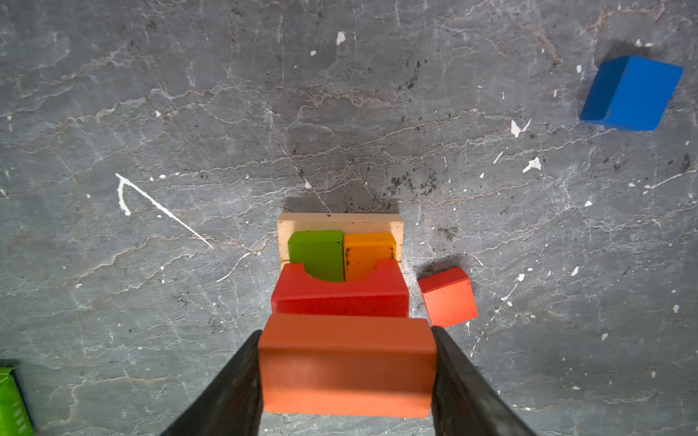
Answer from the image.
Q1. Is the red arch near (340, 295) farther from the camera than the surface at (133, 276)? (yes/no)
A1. no

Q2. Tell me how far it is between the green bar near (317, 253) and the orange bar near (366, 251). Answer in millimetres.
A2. 26 millimetres

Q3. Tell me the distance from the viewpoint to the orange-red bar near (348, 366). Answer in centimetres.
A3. 8.1 centimetres

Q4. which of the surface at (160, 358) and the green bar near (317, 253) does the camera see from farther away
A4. the surface at (160, 358)

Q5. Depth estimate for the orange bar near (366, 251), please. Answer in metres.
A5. 0.132 metres

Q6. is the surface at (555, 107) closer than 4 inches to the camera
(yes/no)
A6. no

